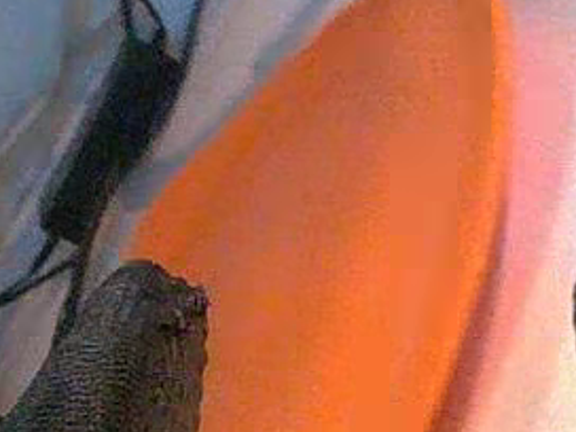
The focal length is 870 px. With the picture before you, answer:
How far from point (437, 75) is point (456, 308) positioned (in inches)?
3.12

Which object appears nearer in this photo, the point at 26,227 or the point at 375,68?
the point at 375,68

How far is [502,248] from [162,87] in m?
0.378

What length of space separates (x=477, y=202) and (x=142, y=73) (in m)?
0.378

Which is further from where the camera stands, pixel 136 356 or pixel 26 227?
pixel 26 227

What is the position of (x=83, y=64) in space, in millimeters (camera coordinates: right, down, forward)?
(-132, -96, 566)

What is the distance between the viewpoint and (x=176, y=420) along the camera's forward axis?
0.089 m

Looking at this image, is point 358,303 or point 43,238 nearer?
point 358,303

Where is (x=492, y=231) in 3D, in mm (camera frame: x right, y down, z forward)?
(46, 4, 194)

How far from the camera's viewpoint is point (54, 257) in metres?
0.580

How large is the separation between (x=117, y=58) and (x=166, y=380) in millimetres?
487

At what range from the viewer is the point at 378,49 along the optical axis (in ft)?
0.886

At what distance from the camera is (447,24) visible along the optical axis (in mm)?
235

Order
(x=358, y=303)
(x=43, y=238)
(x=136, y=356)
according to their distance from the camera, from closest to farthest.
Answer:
(x=136, y=356)
(x=358, y=303)
(x=43, y=238)

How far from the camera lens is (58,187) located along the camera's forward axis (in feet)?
1.789

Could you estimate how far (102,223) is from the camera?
536 millimetres

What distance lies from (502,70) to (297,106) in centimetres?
11.9

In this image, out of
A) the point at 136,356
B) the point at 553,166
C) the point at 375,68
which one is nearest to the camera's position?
the point at 136,356

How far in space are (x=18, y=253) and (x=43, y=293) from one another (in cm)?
3.8

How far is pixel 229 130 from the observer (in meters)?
0.356

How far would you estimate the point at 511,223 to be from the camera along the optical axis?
19.0 cm

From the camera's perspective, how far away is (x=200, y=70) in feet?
1.631

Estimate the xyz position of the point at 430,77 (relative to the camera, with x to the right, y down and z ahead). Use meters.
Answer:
(0.039, -0.037, 0.235)
